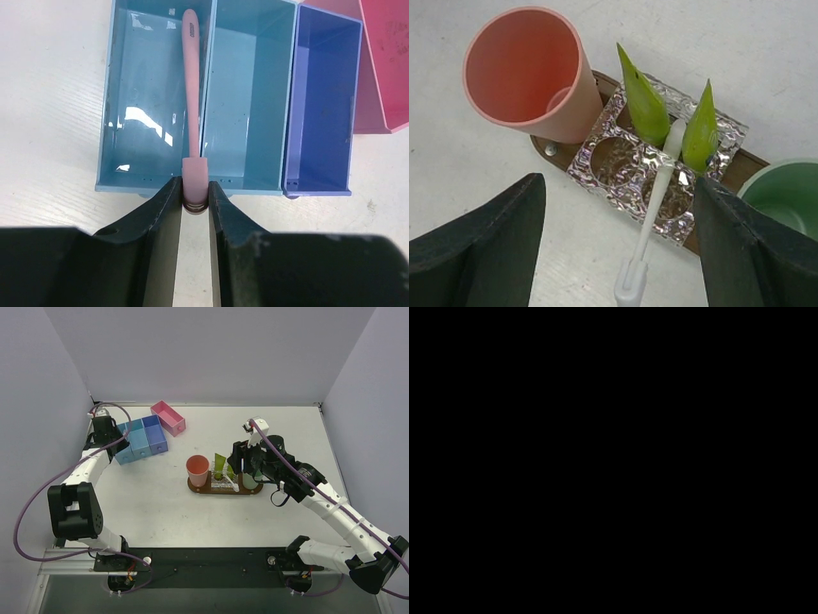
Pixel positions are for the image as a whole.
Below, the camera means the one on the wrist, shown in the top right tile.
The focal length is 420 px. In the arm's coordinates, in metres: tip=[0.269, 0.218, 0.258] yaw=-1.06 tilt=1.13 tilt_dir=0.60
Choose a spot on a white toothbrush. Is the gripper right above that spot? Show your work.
White toothbrush: pixel (657, 188)
Spot straight below the gripper: (658, 213)
Gap right in the image ≈ -0.001 m
Gap up in the image ≈ 0.017 m
Image right, in the arm's axes = (cos(yaw), sin(yaw)) = (cos(-1.06), sin(-1.06)) = (0.489, -0.872)
Image up, in the arm's axes = (-sin(yaw), cos(yaw)) = (0.872, 0.489)
Move = gap right × image right + gap up × image up = -0.001 × (0.489, -0.872) + 0.017 × (0.872, 0.489) = (0.014, 0.009) m
Goal = tip + move = (0.269, 0.218) + (0.014, 0.009) = (0.283, 0.227) m
Distance to move = √(0.014² + 0.009²) = 0.017 m
Lined up (within 0.02 m)? 0.017 < 0.02, so yes
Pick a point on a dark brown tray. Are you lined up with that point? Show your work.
Dark brown tray: pixel (743, 165)
Spot straight below the gripper: (658, 213)
Gap right in the image ≈ 0.068 m
Gap up in the image ≈ 0.047 m
Image right, in the arm's axes = (cos(yaw), sin(yaw)) = (cos(-1.06), sin(-1.06)) = (0.489, -0.872)
Image up, in the arm's axes = (-sin(yaw), cos(yaw)) = (0.872, 0.489)
Move = gap right × image right + gap up × image up = 0.068 × (0.489, -0.872) + 0.047 × (0.872, 0.489) = (0.074, -0.036) m
Goal = tip + move = (0.269, 0.218) + (0.074, -0.036) = (0.343, 0.182) m
Distance to move = √(0.074² + (-0.036)²) = 0.082 m
Lined up (within 0.02 m)? 0.082 ≥ 0.02, so no
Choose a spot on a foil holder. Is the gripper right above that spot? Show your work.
Foil holder: pixel (608, 157)
Spot straight below the gripper: (658, 213)
Gap right in the image ≈ -0.037 m
Gap up in the image ≈ 0.041 m
Image right, in the arm's axes = (cos(yaw), sin(yaw)) = (cos(-1.06), sin(-1.06)) = (0.489, -0.872)
Image up, in the arm's axes = (-sin(yaw), cos(yaw)) = (0.872, 0.489)
Move = gap right × image right + gap up × image up = -0.037 × (0.489, -0.872) + 0.041 × (0.872, 0.489) = (0.018, 0.052) m
Goal = tip + move = (0.269, 0.218) + (0.018, 0.052) = (0.287, 0.270) m
Distance to move = √(0.018² + 0.052²) = 0.055 m
Lined up (within 0.02 m)? 0.055 ≥ 0.02, so no
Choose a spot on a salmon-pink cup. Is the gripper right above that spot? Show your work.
Salmon-pink cup: pixel (516, 73)
Spot straight below the gripper: (658, 213)
Gap right in the image ≈ -0.117 m
Gap up in the image ≈ 0.115 m
Image right, in the arm's axes = (cos(yaw), sin(yaw)) = (cos(-1.06), sin(-1.06)) = (0.489, -0.872)
Image up, in the arm's axes = (-sin(yaw), cos(yaw)) = (0.872, 0.489)
Move = gap right × image right + gap up × image up = -0.117 × (0.489, -0.872) + 0.115 × (0.872, 0.489) = (0.043, 0.158) m
Goal = tip + move = (0.269, 0.218) + (0.043, 0.158) = (0.312, 0.376) m
Distance to move = √(0.043² + 0.158²) = 0.164 m
Lined up (within 0.02 m)? 0.164 ≥ 0.02, so no
